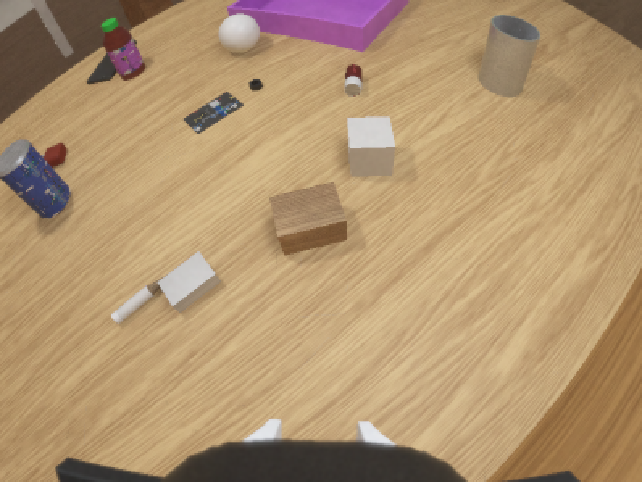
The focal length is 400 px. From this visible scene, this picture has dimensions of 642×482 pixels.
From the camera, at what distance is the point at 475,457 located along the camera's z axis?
319mm

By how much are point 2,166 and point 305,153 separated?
42.7 centimetres

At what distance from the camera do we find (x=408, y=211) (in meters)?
0.461

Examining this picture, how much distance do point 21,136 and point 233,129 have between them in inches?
19.79

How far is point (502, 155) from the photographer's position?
497 mm

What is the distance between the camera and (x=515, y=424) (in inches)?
12.98

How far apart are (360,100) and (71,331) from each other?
0.511 meters

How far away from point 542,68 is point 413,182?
39.8cm

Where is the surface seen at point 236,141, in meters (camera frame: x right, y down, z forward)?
(-0.119, -0.144, 0.543)

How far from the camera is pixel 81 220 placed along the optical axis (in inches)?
19.78

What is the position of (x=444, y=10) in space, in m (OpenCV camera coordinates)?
(0.257, -0.487, 0.706)

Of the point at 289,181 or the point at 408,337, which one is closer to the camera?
the point at 408,337

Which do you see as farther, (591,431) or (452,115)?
(452,115)

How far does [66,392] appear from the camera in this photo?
1.237 feet

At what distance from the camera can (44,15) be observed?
1.786 meters

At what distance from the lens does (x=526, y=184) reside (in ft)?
1.544
